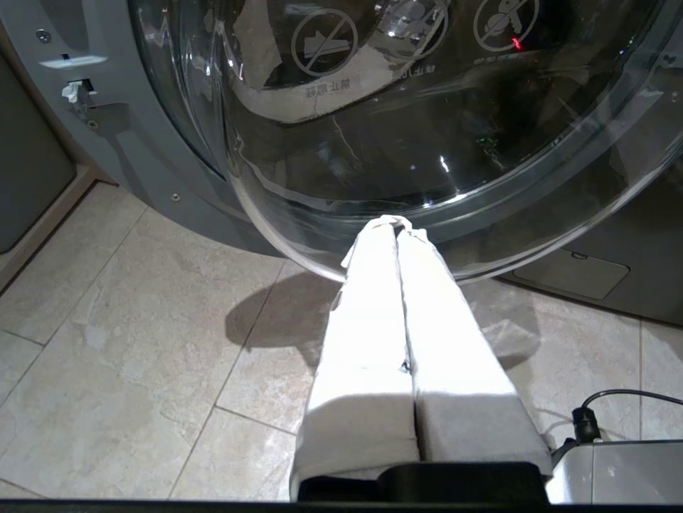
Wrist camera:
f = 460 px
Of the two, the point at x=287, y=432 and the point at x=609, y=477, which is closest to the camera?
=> the point at x=609, y=477
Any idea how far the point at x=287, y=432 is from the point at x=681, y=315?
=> approx. 724 mm
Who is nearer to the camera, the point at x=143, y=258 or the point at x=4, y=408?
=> the point at x=4, y=408
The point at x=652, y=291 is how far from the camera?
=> approx. 783 mm
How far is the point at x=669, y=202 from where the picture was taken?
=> approx. 633 mm
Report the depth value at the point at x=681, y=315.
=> approx. 810 mm
